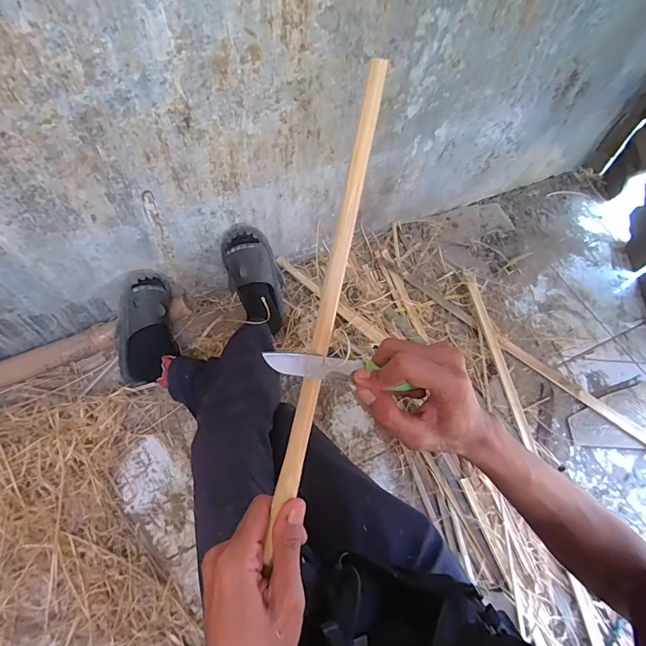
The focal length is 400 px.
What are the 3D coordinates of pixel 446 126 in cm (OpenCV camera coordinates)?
(32.5, -51.8, 105.0)

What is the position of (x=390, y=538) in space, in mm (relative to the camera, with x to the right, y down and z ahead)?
(96, 309, 573)

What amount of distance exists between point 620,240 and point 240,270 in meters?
1.345

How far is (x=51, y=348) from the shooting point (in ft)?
3.371

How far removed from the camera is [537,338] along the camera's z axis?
117.2cm

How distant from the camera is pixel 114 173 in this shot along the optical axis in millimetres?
755

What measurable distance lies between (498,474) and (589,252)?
1335 millimetres

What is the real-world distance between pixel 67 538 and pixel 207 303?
639 mm

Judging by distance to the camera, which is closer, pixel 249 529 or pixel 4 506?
pixel 249 529

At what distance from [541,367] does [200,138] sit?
1.032m

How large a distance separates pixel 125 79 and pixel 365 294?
0.737 m

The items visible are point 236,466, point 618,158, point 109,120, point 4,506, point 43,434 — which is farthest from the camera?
point 618,158

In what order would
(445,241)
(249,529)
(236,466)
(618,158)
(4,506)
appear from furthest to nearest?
(618,158)
(445,241)
(4,506)
(236,466)
(249,529)

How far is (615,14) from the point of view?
1004 mm

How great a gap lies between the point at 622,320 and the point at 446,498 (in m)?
0.817

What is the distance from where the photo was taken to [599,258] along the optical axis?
137.6 cm

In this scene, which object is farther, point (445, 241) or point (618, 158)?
point (618, 158)

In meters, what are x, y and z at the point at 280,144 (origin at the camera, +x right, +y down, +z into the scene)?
(-0.091, -0.386, 0.863)

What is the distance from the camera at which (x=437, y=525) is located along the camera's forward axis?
3.027 feet

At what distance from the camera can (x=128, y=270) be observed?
974 mm

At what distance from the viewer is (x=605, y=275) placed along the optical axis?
134.1cm

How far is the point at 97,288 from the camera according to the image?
0.989 metres

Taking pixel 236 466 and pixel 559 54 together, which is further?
pixel 559 54
